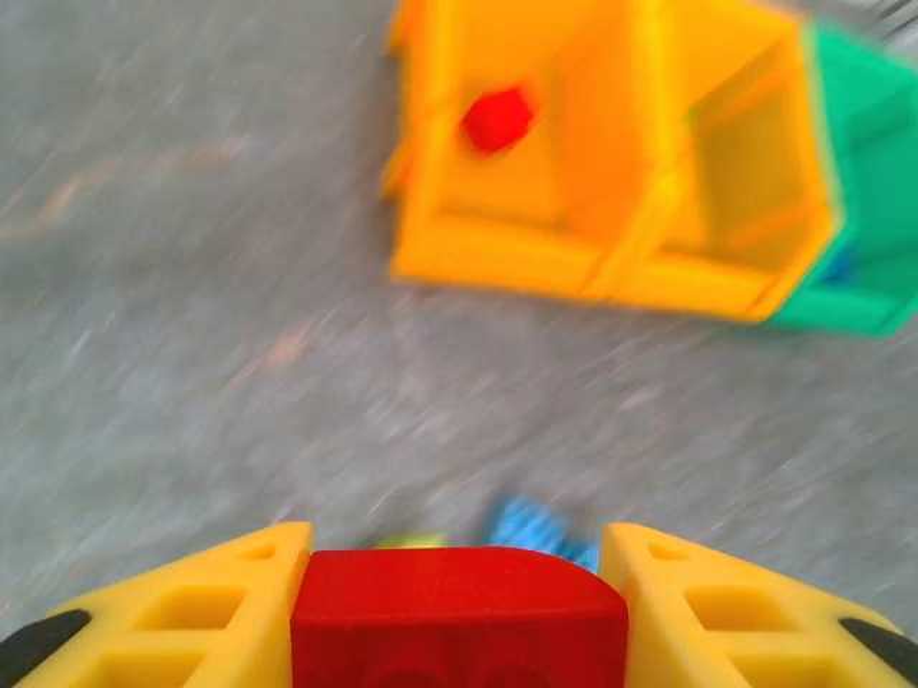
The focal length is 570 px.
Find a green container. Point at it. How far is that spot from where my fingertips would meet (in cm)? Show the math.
Where the fingertips would meet: pixel (459, 554), depth ≈ 9.4 cm
Green container: pixel (865, 258), depth ≈ 40.4 cm
Forward = object depth − fingertip depth = 40.4 − 9.4 = 31.0 cm
Right of the fingertips ≈ 29.8 cm
Down from the fingertips ≈ -9.7 cm
Distance = √(forward² + right² + down²) = √(31.0² + 29.8² + (-9.7)²) = 44.1 cm
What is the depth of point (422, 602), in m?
0.071
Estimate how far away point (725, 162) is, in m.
0.377
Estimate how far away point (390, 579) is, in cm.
7.7
